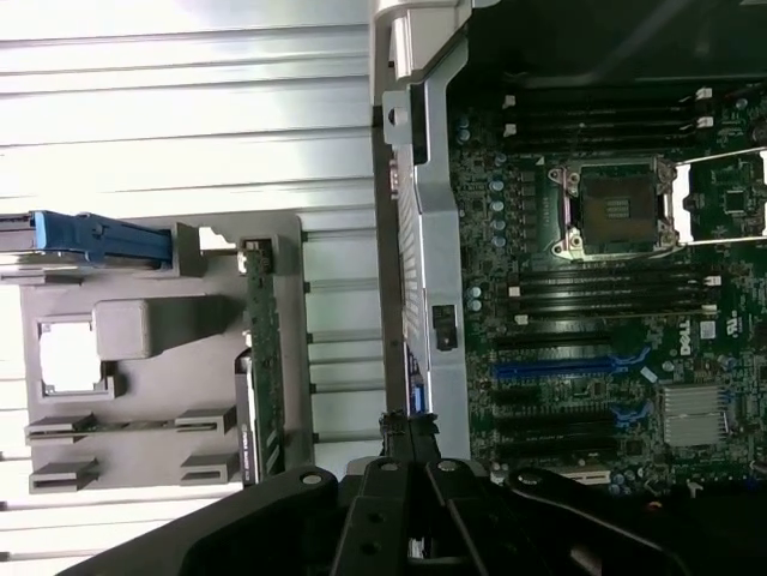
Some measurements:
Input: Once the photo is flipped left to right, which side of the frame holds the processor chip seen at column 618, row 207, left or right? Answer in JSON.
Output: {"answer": "left"}
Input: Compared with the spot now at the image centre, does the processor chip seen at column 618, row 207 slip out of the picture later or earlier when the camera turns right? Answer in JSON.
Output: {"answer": "later"}
